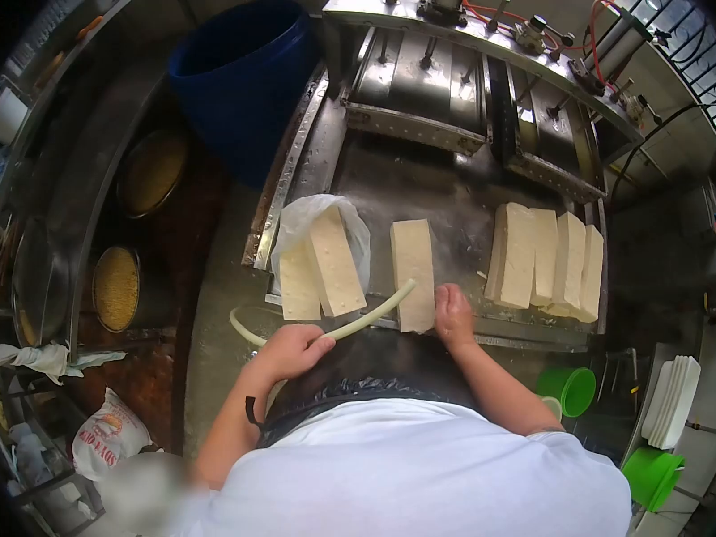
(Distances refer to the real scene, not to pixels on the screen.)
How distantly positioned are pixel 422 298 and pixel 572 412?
1.378 meters

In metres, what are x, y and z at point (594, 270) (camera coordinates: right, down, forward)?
(0.601, 0.002, 0.510)

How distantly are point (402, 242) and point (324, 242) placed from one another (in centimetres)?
16.1

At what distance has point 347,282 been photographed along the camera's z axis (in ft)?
1.835

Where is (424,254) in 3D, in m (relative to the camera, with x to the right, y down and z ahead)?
(0.137, -0.030, 0.556)

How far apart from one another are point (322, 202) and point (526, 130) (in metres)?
0.583

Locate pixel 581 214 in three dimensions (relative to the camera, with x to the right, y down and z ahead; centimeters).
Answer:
(69.7, -17.6, 64.2)

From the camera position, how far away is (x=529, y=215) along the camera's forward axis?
563mm

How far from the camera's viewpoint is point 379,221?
0.618 meters

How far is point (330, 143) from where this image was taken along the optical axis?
26.19 inches

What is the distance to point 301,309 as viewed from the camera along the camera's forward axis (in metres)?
0.568

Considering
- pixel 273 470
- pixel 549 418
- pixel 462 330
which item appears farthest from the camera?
pixel 462 330

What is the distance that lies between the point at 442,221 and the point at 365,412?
18.99 inches

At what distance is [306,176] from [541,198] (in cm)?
67.6

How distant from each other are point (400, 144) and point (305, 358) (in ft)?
1.865

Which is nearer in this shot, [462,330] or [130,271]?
[462,330]

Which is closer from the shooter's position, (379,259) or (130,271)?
(379,259)

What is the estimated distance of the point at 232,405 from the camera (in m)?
0.351

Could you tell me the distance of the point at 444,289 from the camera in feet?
1.763

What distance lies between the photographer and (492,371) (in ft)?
1.381

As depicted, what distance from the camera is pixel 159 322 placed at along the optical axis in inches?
49.56

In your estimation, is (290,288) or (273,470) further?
(290,288)

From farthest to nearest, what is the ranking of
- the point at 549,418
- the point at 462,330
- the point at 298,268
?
the point at 298,268
the point at 462,330
the point at 549,418
